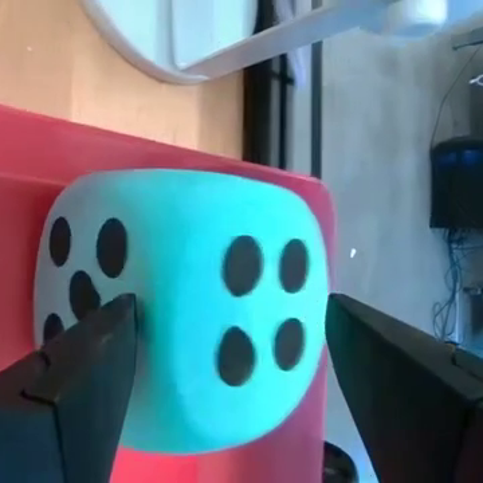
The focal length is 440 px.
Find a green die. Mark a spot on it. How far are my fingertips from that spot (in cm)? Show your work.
Where the fingertips would meet: at (238, 313), depth ≈ 10.9 cm
Green die: at (199, 322), depth ≈ 11.2 cm
Forward = object depth − fingertip depth = 11.2 − 10.9 = 0.3 cm
Right of the fingertips ≈ -1.0 cm
Down from the fingertips ≈ 0.3 cm
Total distance = √(forward² + right² + down²) = √(0.3² + (-1.0)² + 0.3²) = 1.1 cm
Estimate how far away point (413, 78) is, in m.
2.10
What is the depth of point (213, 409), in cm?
11.4
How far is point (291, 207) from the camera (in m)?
0.14
